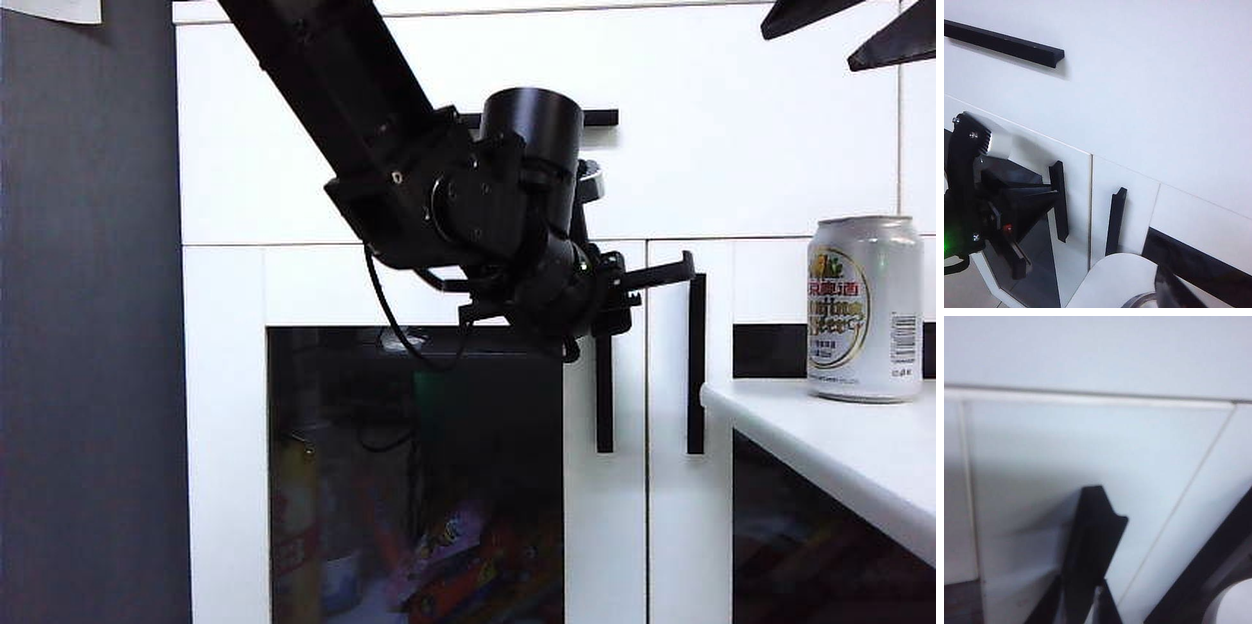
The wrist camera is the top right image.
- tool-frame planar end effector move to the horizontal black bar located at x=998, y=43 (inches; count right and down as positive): (-2, -1)
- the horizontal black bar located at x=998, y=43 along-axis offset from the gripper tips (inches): 8
